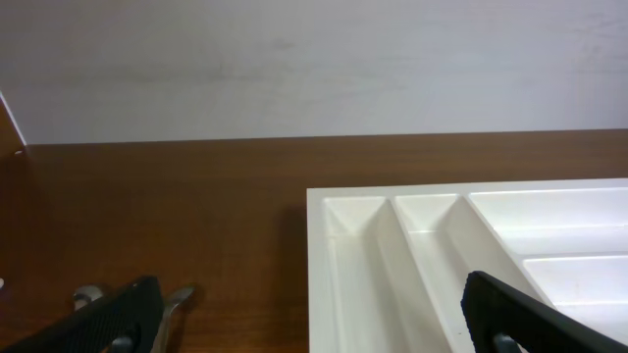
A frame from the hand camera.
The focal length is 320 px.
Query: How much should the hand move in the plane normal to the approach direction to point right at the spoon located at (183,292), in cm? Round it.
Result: left by 12 cm, down by 16 cm
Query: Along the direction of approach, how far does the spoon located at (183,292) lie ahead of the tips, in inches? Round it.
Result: 6 in
